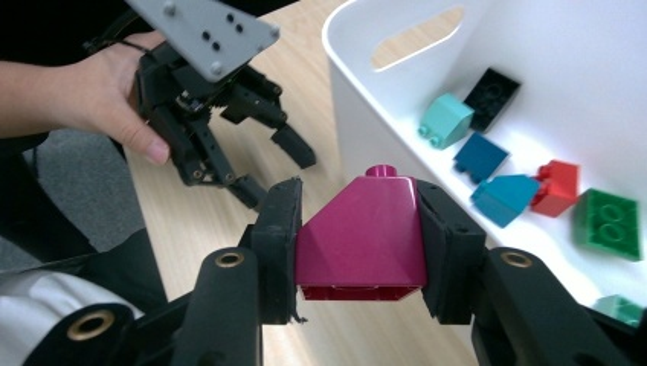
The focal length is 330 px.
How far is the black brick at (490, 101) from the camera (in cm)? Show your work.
Physical span ~ 2.9 cm
Endpoints: (473, 89), (500, 109)
Apparent span = sqrt((500 - 473)**2 + (109 - 89)**2) = 34 px
Depth = focal length * physical span / apparent span = 330 * 2.9 / 34 = 28.1 cm
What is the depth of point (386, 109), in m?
0.282
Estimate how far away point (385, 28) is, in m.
0.216
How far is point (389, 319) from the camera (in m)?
0.240
